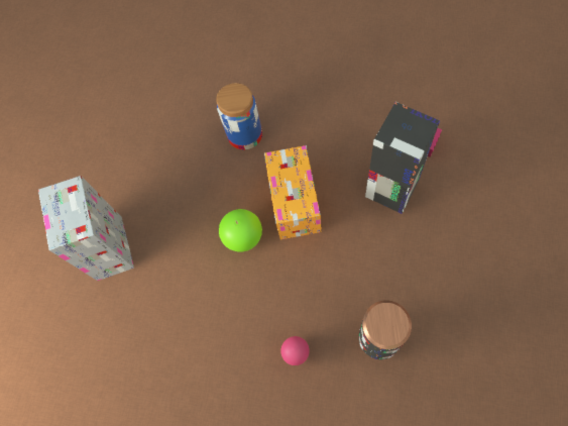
Find the depth of the can near (384, 329). -> It's about 700 mm away.
How far does the box near (85, 228) lie from the point of view of this shot? -> Depth: 748 mm.
Checking: how far is the jar near (239, 115) from my camera right now? -> It's roughly 858 mm from the lens.
Hey, which is nearer the camera, the spot at pixel (396, 10) or the spot at pixel (237, 215)? -> The spot at pixel (237, 215) is nearer the lens.
Camera-to-spot at pixel (220, 107) range? -> The camera is 855 mm from the spot at pixel (220, 107).
In three-dimensional space, how far apart are the box near (85, 228) and the jar near (239, 115)? -> Somewhere around 292 mm.
